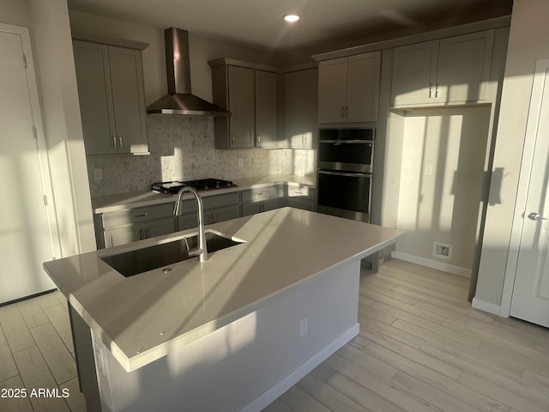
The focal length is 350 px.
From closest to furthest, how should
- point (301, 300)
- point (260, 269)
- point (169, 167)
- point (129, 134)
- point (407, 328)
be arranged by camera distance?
point (260, 269)
point (301, 300)
point (407, 328)
point (129, 134)
point (169, 167)

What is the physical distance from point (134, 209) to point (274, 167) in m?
2.51

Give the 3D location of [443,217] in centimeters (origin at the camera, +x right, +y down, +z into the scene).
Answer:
(191, 13, 394)

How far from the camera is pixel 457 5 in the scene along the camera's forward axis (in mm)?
3205

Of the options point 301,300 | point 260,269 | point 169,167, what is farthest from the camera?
point 169,167

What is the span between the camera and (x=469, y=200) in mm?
3709

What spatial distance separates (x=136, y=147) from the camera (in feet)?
11.6

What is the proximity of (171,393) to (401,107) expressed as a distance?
3.25 m

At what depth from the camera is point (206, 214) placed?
384cm

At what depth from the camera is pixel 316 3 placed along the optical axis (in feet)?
10.0

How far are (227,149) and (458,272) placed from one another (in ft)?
10.00

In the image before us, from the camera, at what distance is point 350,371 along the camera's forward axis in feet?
7.54

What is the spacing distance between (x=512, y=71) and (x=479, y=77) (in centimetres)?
34

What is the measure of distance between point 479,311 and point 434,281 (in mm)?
645

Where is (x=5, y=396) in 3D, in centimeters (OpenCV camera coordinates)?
(-162, 115, 210)

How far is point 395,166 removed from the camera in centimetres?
400

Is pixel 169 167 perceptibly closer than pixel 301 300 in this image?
No

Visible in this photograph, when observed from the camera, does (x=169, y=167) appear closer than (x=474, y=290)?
No

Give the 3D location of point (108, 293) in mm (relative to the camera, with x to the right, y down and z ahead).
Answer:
(-670, 351, 1404)

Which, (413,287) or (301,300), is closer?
(301,300)

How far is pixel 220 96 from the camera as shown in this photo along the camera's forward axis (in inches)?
169

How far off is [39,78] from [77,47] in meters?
0.46

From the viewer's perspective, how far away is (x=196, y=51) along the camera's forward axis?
4141mm
